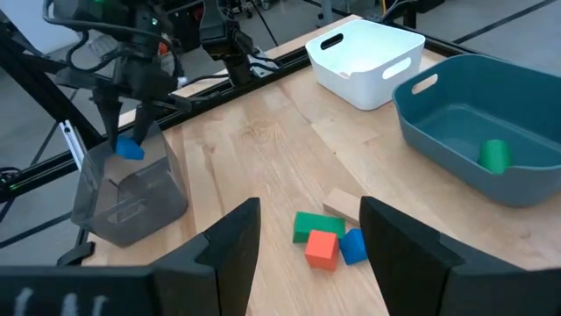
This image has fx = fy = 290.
[request] Looking at this photo, what's the depth of the point at column 334, row 140?
a. 25 cm
b. 83 cm
c. 150 cm
d. 46 cm
[reply] d
[request] Please report the distance between the lens and the point at column 508, row 122.
a. 25 cm
b. 37 cm
[reply] b
[request] Say whether the point at column 360, row 57 sits closer to the lens than the point at column 372, row 219 does.
a. Yes
b. No
[reply] b
[request] The point at column 415, row 205 — depth?
a. 18 cm
b. 10 cm
c. 34 cm
[reply] c
